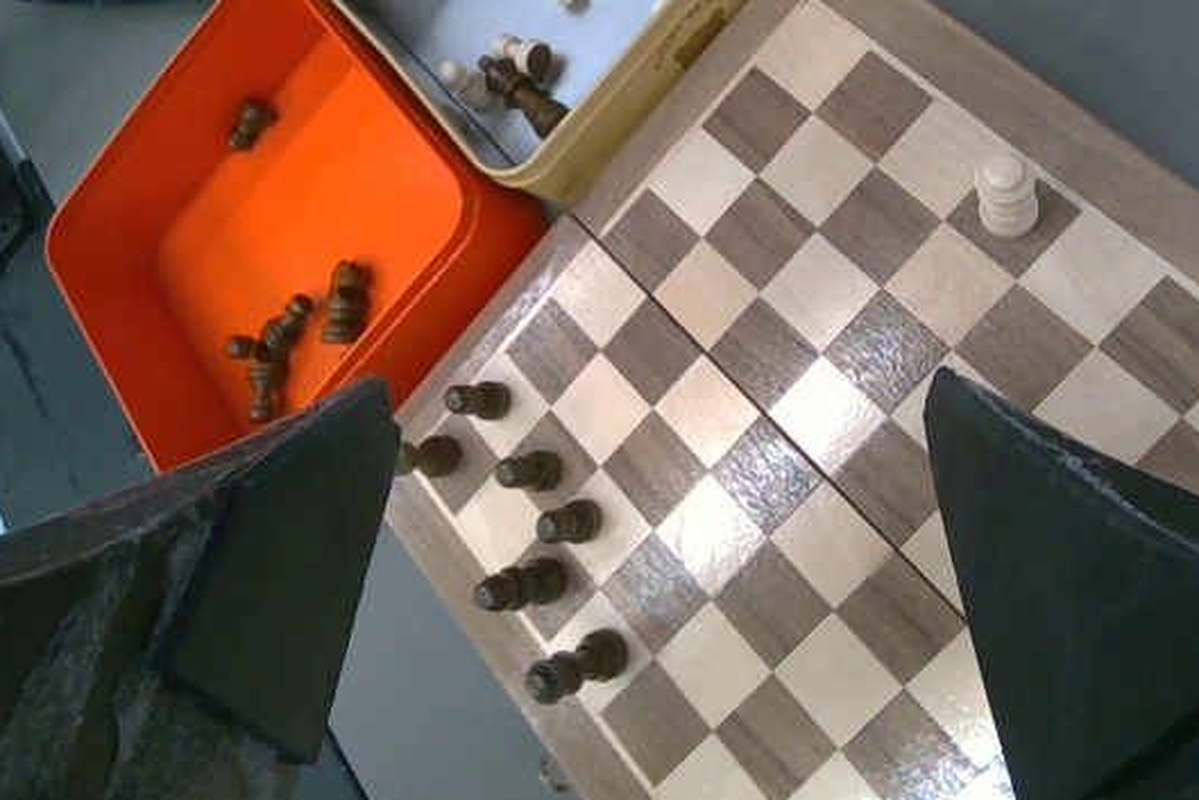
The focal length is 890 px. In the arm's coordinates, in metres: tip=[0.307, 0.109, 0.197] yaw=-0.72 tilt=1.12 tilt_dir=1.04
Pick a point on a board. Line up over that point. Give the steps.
Board: at (721, 345)
Going straight down, the gripper lands at: (838, 435)
Error right in the image ≈ -0.040 m
Error up in the image ≈ 0.032 m
Image right, in the arm's axes = (cos(yaw), sin(yaw)) = (cos(-0.72), sin(-0.72)) = (0.752, -0.659)
Image up, in the arm's axes = (-sin(yaw), cos(yaw)) = (0.659, 0.752)
Move = error right × image right + error up × image up = -0.040 × (0.752, -0.659) + 0.032 × (0.659, 0.752) = (-0.009, 0.050) m
Target = tip + move = (0.307, 0.109) + (-0.009, 0.050) = (0.298, 0.159) m
Distance to move = √((-0.009)² + 0.050²) = 0.051 m
Lined up before moving (within 0.02 m)? 0.051 ≥ 0.02, so no
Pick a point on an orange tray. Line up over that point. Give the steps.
Orange tray: at (182, 243)
Going straight down, the gripper lands at: (838, 435)
Error right in the image ≈ -0.346 m
Error up in the image ≈ 0.103 m
Image right, in the arm's axes = (cos(yaw), sin(yaw)) = (cos(-0.72), sin(-0.72)) = (0.752, -0.659)
Image up, in the arm's axes = (-sin(yaw), cos(yaw)) = (0.659, 0.752)
Move = error right × image right + error up × image up = -0.346 × (0.752, -0.659) + 0.103 × (0.659, 0.752) = (-0.192, 0.305) m
Target = tip + move = (0.307, 0.109) + (-0.192, 0.305) = (0.115, 0.414) m
Distance to move = √((-0.192)² + 0.305²) = 0.360 m
Lined up before moving (within 0.02 m)? 0.360 ≥ 0.02, so no
